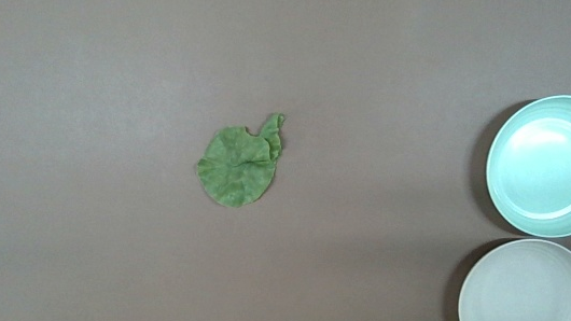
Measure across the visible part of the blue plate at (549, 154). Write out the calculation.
True size ≈ 19.6 cm
Edges: (548, 97), (548, 236)
Apparent size = 236 - 97 = 139 px
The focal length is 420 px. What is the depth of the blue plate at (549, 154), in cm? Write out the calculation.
Depth = focal length × true size / apparent size = 420 × 19.6 / 139 = 59.2 cm
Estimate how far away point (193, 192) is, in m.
0.606
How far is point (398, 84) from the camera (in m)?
0.587
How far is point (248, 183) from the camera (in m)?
0.599
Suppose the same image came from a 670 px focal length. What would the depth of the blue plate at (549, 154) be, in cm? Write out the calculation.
Depth = focal length × true size / apparent size = 670 × 19.6 / 139 = 94.5 cm
